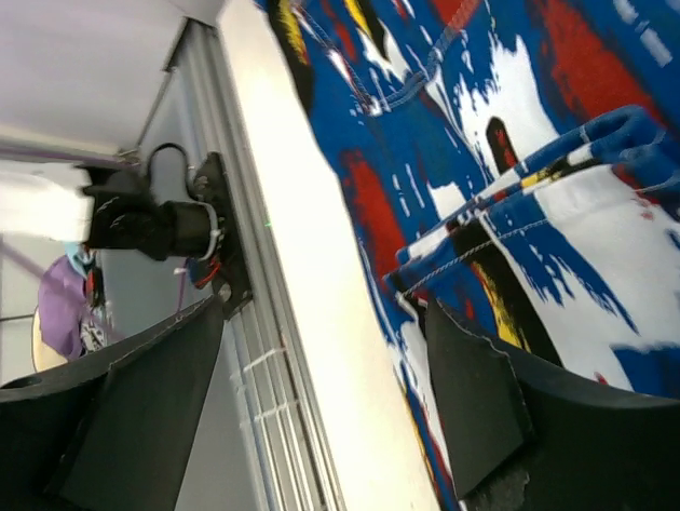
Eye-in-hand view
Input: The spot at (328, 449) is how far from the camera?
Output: About 34.2 centimeters.
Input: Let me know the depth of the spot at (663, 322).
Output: Roughly 17.0 centimeters from the viewpoint.
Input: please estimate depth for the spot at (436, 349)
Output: Around 13.5 centimeters.
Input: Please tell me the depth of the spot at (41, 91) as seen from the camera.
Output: Somewhere near 60.7 centimeters.
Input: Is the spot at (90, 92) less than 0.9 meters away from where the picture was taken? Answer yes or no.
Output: yes
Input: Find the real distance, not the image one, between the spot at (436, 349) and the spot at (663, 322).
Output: Somewhere around 10.7 centimeters.
